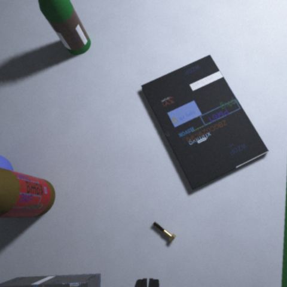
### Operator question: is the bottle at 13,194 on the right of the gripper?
No

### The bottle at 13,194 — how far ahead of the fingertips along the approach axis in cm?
Close to 19.6 centimetres.

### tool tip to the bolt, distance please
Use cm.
Around 28.0 centimetres to the bolt.

